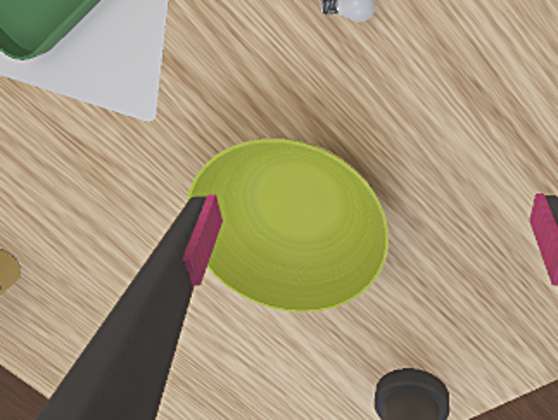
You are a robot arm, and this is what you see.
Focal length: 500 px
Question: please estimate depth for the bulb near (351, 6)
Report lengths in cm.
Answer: 37.6 cm.

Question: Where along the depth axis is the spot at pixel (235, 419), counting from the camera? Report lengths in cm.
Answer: 74.3 cm.

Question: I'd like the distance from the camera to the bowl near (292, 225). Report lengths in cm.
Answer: 53.7 cm.

